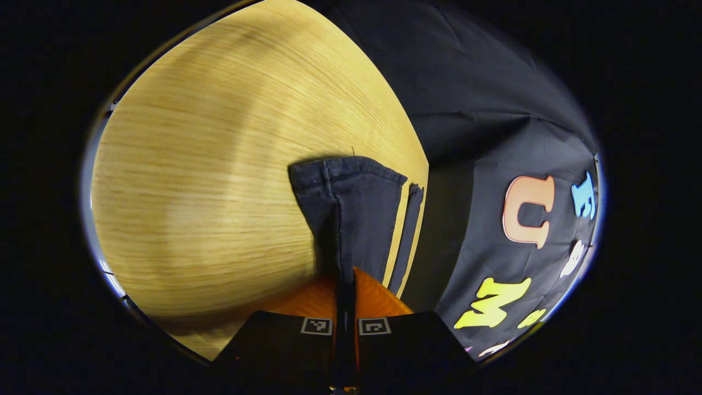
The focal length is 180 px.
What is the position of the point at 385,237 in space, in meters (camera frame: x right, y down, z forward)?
(0.044, 0.054, 0.216)

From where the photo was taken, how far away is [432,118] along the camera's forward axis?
53.2cm

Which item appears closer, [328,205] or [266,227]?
[266,227]

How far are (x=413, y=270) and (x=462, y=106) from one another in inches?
29.63

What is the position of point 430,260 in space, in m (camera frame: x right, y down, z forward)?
(0.314, 0.264, 0.598)

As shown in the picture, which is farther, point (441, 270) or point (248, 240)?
point (441, 270)

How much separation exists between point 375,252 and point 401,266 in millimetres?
207

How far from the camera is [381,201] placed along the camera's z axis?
186 mm

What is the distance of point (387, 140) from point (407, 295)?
2.428 ft

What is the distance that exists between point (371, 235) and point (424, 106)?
58.9 centimetres

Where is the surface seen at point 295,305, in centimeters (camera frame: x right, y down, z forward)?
(-3.0, 6.6, 7.7)

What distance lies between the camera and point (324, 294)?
9.4cm

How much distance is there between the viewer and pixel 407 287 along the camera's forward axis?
0.65 metres

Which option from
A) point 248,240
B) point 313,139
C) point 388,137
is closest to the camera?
point 248,240

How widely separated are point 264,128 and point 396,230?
0.26 m

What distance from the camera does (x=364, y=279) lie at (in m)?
0.12

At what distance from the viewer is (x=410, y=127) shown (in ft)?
0.98

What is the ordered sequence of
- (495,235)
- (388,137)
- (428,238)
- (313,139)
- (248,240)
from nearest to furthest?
(248,240)
(313,139)
(388,137)
(495,235)
(428,238)

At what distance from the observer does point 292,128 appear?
3.00 inches

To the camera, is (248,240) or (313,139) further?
(313,139)

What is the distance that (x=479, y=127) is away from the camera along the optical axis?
18.61 inches

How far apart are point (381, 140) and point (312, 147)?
0.11 meters

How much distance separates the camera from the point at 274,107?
0.06m
